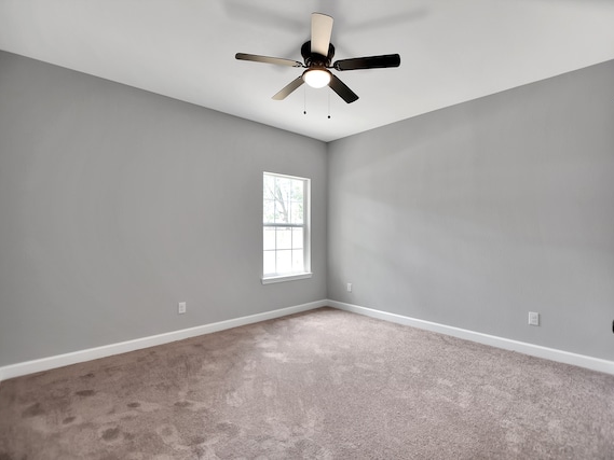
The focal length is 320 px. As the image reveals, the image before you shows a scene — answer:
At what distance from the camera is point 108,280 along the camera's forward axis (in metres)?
3.03

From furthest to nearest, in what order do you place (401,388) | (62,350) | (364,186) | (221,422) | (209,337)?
(364,186) > (209,337) > (62,350) > (401,388) > (221,422)

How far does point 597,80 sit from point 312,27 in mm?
2487

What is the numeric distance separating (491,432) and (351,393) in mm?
890

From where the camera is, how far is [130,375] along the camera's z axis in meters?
2.60

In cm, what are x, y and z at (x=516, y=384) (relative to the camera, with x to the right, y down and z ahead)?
(162, 119, 239)

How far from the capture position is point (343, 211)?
4.71 m

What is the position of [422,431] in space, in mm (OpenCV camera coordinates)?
(682, 1188, 1840)

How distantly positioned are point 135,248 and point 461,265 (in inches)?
134

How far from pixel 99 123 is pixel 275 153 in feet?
6.57

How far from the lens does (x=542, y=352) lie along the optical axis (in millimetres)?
2838

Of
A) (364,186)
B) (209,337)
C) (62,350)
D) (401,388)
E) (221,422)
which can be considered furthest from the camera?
(364,186)

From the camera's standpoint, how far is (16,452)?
67.9 inches

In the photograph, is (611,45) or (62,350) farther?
(62,350)

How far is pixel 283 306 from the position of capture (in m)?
4.41

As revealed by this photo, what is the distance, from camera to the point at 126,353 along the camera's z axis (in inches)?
120

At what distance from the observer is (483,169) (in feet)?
10.7

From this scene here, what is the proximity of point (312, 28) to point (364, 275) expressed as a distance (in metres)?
3.21

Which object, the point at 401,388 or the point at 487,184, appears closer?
the point at 401,388

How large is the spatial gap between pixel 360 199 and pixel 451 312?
1.88 metres

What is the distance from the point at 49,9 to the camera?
6.89 feet

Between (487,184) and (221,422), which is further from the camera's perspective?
(487,184)

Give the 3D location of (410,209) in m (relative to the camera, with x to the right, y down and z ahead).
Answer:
(1.29, -0.25, 3.89)
